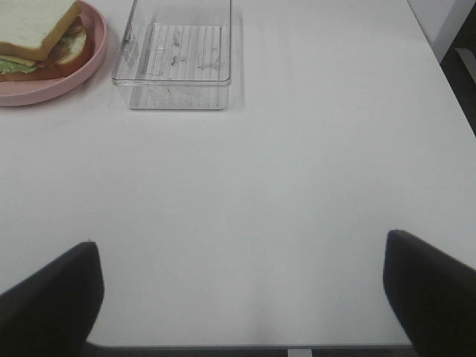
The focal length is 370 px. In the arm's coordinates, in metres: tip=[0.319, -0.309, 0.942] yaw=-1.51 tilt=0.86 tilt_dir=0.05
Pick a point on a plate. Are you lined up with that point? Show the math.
Plate: pixel (28, 92)
Where the gripper would land, going straight down: (227, 327)
Gap right in the picture ≈ -0.226 m
Gap up in the picture ≈ 0.247 m
Picture right, in the arm's axes = (cos(yaw), sin(yaw)) = (cos(-1.51), sin(-1.51)) = (0.061, -0.998)
Picture up, in the arm's axes = (-sin(yaw), cos(yaw)) = (0.998, 0.061)
Move = gap right · picture right + gap up · picture up = -0.226 · (0.061, -0.998) + 0.247 · (0.998, 0.061) = (0.233, 0.241) m
Target = tip + move = (0.319, -0.309) + (0.233, 0.241) = (0.552, -0.068) m
Length of the move = √(0.233² + 0.241²) = 0.335 m
Lined up (within 0.02 m)? 0.335 ≥ 0.02, so no
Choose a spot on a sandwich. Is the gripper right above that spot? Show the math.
Sandwich: pixel (45, 41)
Where the gripper would land, going straight down: (227, 327)
Gap right in the picture ≈ -0.222 m
Gap up in the picture ≈ 0.320 m
Picture right, in the arm's axes = (cos(yaw), sin(yaw)) = (cos(-1.51), sin(-1.51)) = (0.061, -0.998)
Picture up, in the arm's axes = (-sin(yaw), cos(yaw)) = (0.998, 0.061)
Move = gap right · picture right + gap up · picture up = -0.222 · (0.061, -0.998) + 0.320 · (0.998, 0.061) = (0.306, 0.241) m
Target = tip + move = (0.319, -0.309) + (0.306, 0.241) = (0.625, -0.068) m
Length of the move = √(0.306² + 0.241²) = 0.390 m
Lined up (within 0.02 m)? 0.390 ≥ 0.02, so no
